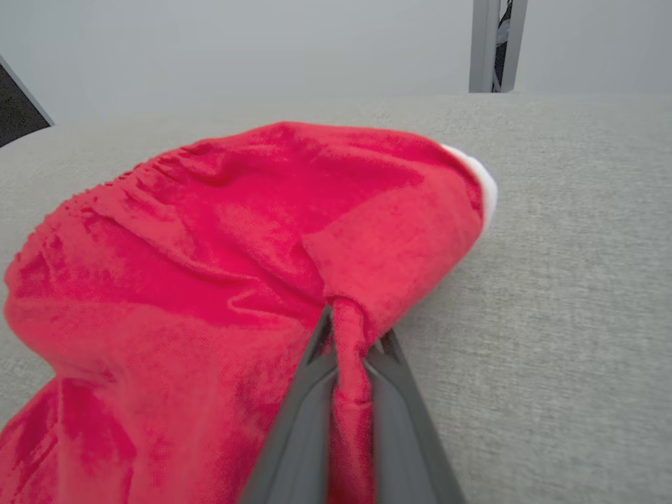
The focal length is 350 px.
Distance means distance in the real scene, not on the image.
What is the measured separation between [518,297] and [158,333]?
0.426 feet

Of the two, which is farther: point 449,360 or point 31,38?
point 31,38

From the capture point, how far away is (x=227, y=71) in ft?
1.93

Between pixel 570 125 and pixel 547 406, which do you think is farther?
pixel 570 125

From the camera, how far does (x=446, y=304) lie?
13.2 centimetres

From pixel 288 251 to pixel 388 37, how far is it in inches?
18.30

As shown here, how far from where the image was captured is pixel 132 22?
568 millimetres

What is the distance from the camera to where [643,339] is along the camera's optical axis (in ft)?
0.36

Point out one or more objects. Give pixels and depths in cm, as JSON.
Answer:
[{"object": "garment", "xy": [235, 281], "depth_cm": 12.6}]

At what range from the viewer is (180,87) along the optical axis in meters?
0.64

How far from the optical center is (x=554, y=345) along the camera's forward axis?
0.11 metres

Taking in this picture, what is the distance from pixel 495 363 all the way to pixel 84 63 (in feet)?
2.87

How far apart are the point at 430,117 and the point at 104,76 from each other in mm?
724

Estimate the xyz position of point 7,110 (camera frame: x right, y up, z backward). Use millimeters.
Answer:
(-1065, 457, -1094)

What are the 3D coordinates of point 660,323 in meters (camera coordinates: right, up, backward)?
(0.111, -0.025, -0.112)

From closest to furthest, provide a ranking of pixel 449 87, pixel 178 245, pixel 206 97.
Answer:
1. pixel 178 245
2. pixel 449 87
3. pixel 206 97

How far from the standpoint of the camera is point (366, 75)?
0.52 meters

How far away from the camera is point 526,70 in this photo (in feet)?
1.49
